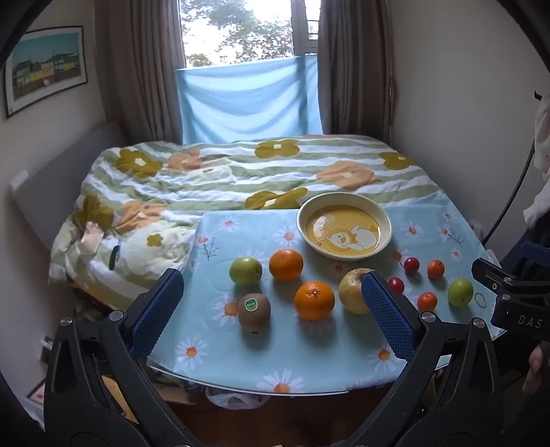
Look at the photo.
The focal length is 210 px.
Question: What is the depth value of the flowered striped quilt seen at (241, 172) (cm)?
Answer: 104.2 cm

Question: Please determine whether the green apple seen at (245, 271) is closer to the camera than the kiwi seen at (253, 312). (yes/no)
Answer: no

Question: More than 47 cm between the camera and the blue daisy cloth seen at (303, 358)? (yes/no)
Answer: no

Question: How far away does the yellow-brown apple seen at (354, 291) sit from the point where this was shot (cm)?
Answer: 26.1 cm

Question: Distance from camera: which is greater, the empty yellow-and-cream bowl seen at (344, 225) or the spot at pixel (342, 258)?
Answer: the empty yellow-and-cream bowl seen at (344, 225)

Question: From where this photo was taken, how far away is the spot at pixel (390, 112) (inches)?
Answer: 50.9 in

